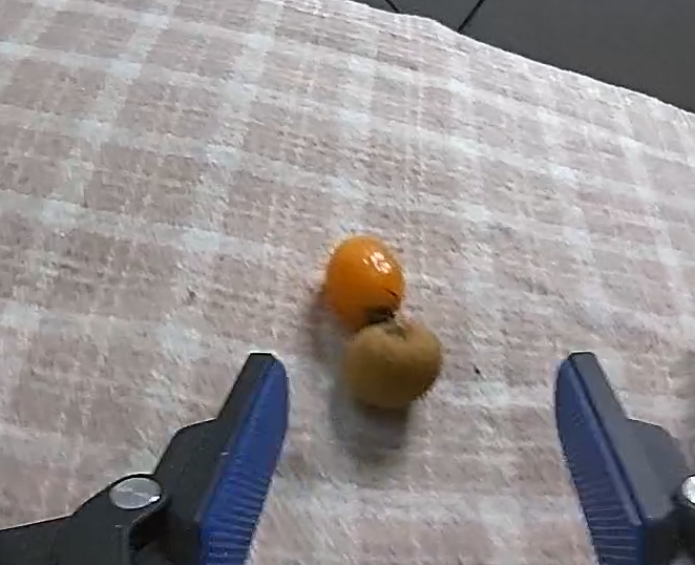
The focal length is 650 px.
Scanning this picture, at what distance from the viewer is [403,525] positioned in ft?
0.554

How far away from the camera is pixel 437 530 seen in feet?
0.556

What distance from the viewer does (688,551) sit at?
6.9cm

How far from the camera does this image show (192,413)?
0.171 metres

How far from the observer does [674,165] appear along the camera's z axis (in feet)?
1.025

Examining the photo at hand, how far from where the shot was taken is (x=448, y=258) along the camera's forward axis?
23.2 cm

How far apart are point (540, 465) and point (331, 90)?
0.568ft

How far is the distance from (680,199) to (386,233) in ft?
0.558

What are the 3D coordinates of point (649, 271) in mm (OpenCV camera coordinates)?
(129, -2, 257)

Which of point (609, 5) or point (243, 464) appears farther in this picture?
point (609, 5)

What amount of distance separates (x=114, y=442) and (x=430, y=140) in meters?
0.177

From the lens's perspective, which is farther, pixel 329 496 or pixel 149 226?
pixel 149 226

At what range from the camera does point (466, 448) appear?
18.9cm

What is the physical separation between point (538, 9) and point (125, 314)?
1.846 feet

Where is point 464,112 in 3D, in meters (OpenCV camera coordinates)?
(0.053, -0.077, 0.284)

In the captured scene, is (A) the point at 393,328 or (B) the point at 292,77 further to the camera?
(B) the point at 292,77

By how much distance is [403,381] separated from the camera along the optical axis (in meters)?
0.179
